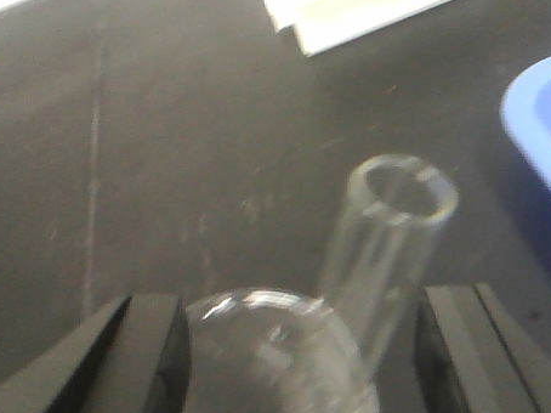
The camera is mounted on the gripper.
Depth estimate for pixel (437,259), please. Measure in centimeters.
27.2 centimeters
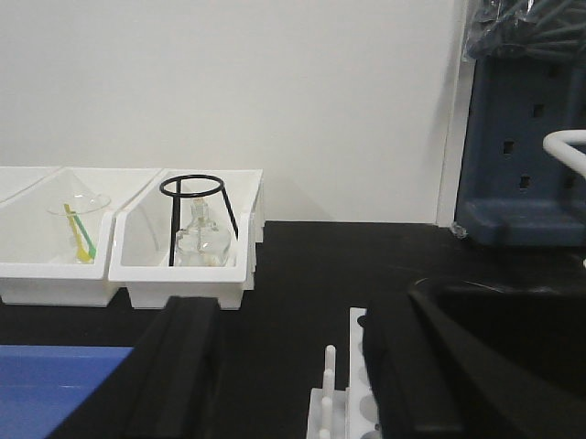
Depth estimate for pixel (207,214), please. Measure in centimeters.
59.5 centimeters
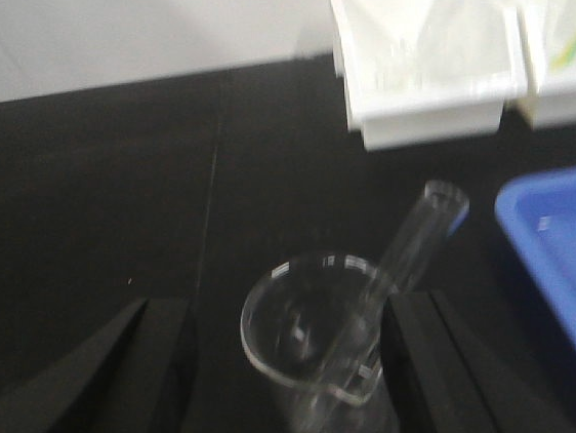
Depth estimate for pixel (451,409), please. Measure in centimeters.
8.0 centimeters
